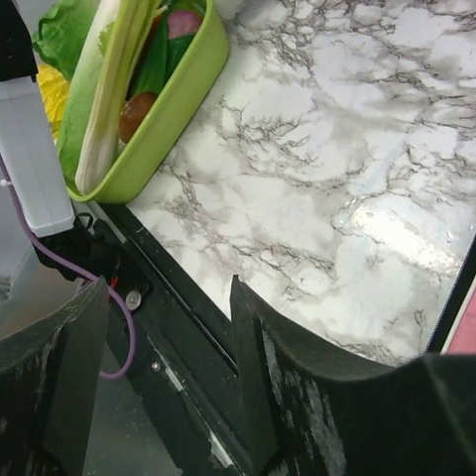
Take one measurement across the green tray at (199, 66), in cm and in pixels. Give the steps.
Real size: about 30.1 cm
Edge pixels: (93, 199), (224, 28)
Size in pixels = sqrt((224 - 93)^2 + (199 - 28)^2) = 215 px
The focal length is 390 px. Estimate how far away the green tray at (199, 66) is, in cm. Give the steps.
Distance = focal length * real size / size in pixels = 390 * 30.1 / 215 = 54.6 cm
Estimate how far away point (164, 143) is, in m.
0.578
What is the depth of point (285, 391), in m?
0.073
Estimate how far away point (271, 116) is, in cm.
48.4
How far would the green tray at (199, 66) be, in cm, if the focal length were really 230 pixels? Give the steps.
Distance = focal length * real size / size in pixels = 230 * 30.1 / 215 = 32.2 cm
